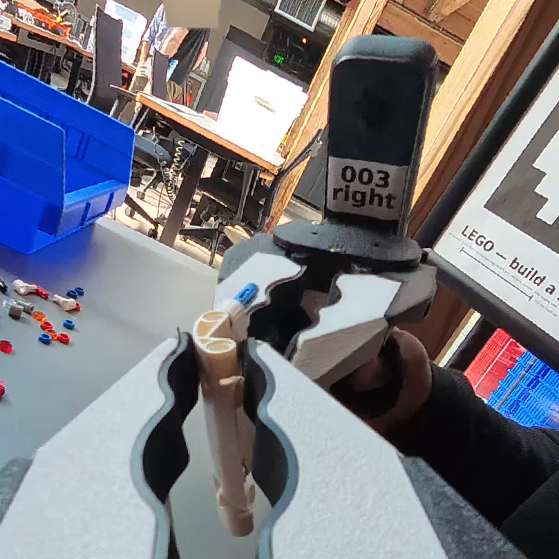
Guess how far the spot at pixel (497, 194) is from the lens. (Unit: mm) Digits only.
671
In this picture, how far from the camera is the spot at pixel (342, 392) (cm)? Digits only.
26.8
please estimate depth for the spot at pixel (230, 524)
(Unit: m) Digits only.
0.148
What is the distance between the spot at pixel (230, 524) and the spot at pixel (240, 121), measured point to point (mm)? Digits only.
4181
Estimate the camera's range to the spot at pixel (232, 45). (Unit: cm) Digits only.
429.8
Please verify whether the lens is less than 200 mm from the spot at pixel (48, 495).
yes
